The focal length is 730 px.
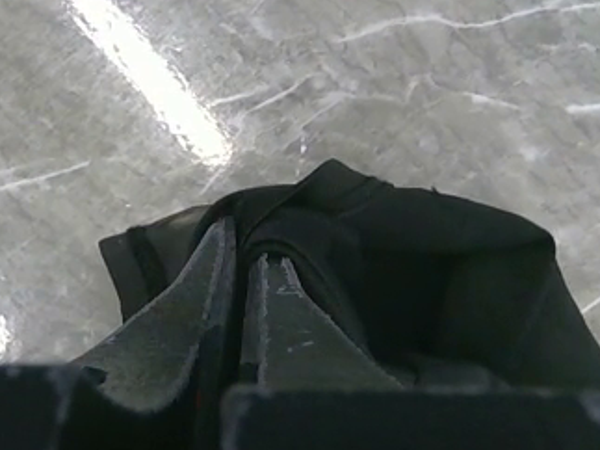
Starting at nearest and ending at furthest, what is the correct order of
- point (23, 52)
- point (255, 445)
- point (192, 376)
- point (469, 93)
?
point (255, 445) → point (192, 376) → point (23, 52) → point (469, 93)

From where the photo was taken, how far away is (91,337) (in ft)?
0.858

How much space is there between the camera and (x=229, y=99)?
27.1 cm

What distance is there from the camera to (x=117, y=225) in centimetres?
26.3

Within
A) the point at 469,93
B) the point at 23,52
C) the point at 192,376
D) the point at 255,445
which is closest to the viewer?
the point at 255,445

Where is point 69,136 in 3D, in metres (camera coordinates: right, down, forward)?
(-0.083, -0.032, 0.258)

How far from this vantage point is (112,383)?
7.4cm

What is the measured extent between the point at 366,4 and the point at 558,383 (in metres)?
0.166

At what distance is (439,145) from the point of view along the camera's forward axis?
0.953 ft

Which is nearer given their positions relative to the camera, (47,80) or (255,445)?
(255,445)

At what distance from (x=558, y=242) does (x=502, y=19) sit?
0.310ft

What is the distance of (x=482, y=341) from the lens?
28.4 centimetres

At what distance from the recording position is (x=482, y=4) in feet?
0.963

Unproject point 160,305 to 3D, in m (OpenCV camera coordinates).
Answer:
(-0.019, 0.011, 0.102)

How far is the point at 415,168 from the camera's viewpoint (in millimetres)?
288

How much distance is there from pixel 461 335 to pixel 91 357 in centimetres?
21.7

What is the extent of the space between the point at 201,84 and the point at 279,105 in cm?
3.1

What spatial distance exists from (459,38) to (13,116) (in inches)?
6.89

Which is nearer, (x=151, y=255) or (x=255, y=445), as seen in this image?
(x=255, y=445)

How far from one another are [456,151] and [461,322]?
6.7 centimetres

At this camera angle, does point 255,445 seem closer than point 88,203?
Yes

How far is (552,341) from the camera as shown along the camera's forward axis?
0.959 ft

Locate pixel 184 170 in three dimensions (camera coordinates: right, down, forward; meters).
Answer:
(-0.043, -0.021, 0.268)
